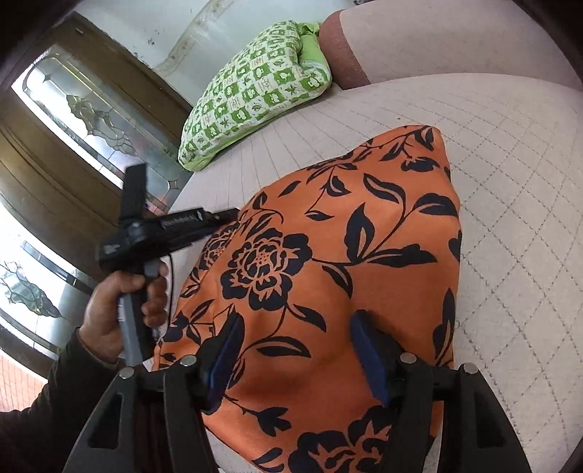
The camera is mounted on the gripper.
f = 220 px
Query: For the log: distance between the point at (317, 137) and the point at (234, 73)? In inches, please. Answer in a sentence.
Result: I'd say 11.7 in.
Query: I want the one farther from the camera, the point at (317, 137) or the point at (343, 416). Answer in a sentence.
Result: The point at (317, 137) is farther.
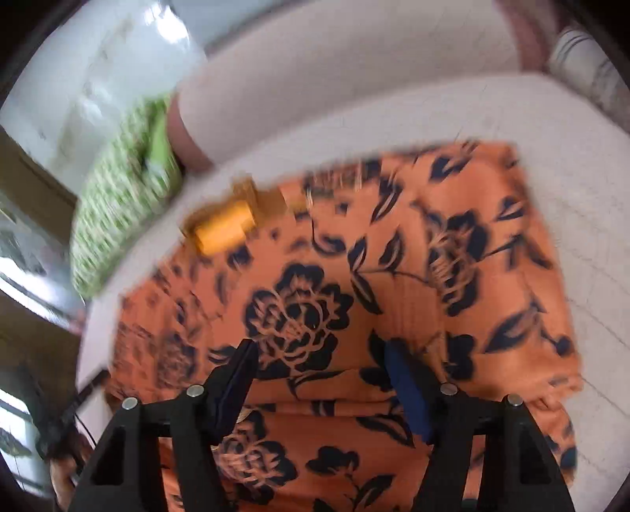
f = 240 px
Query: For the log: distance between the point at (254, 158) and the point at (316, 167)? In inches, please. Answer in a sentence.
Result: I'd say 6.3 in.
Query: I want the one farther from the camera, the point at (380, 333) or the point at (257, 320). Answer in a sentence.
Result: The point at (257, 320) is farther.
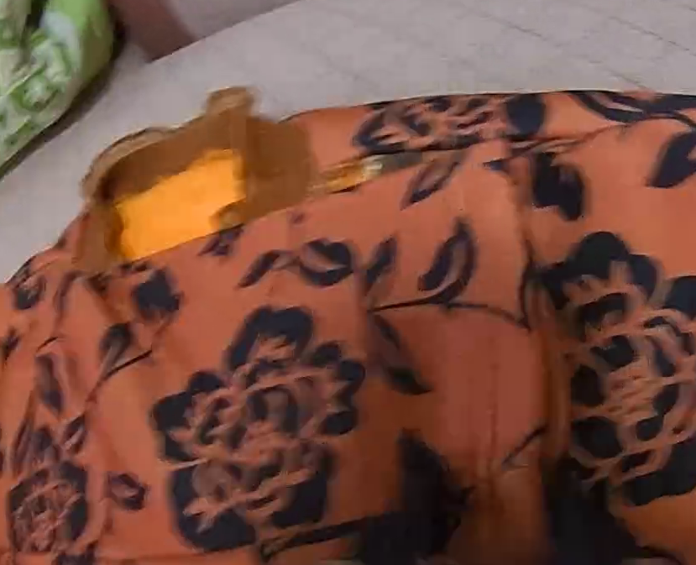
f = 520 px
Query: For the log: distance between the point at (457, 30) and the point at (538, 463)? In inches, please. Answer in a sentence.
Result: I'd say 10.0 in.
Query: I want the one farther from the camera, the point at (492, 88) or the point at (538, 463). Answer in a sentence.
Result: The point at (492, 88) is farther.
